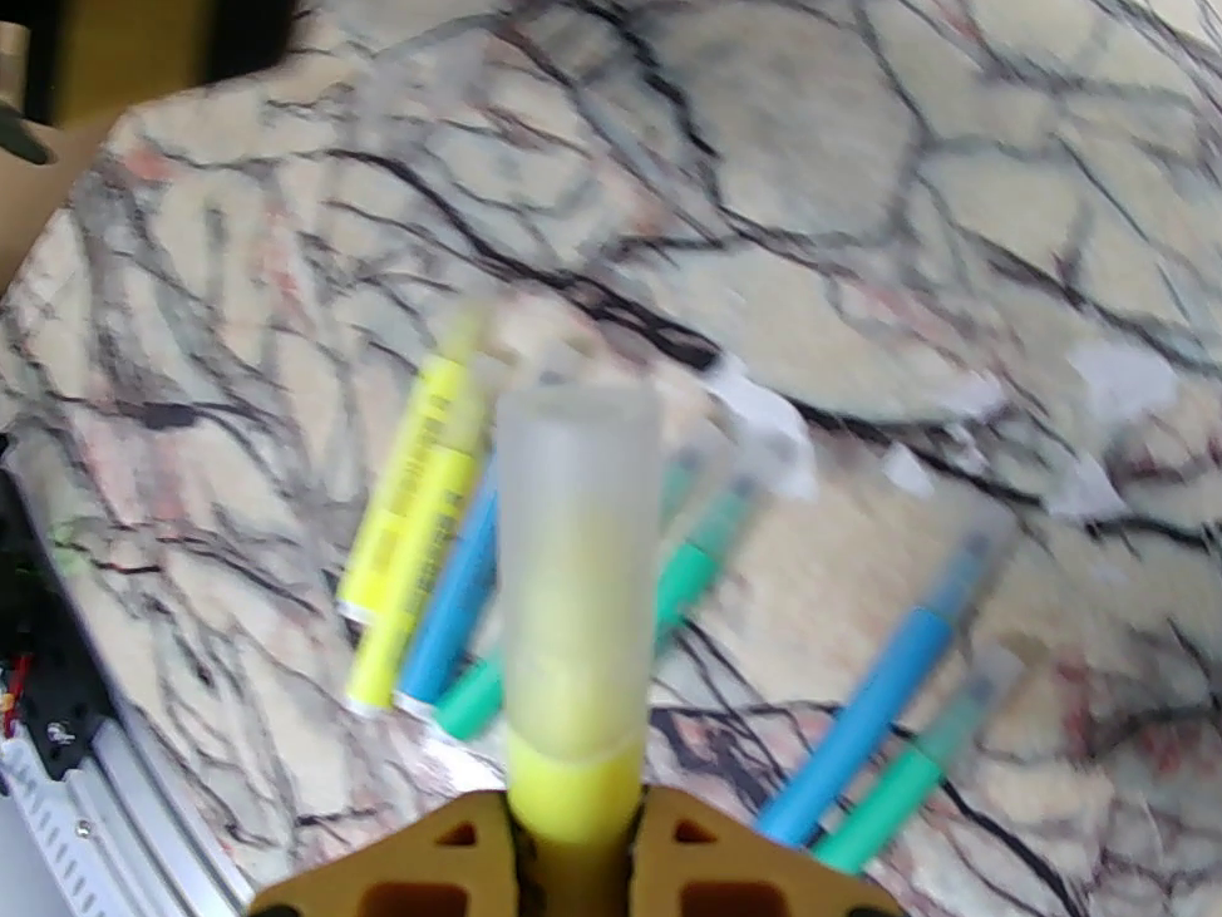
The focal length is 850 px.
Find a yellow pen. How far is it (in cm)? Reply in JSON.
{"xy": [442, 383], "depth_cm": 29.5}
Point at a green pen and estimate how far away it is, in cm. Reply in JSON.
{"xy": [1005, 660], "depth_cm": 19.7}
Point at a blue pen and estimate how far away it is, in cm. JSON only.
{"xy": [922, 637], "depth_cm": 20.1}
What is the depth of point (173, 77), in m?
0.130
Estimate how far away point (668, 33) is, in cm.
33.4
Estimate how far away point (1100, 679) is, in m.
0.183
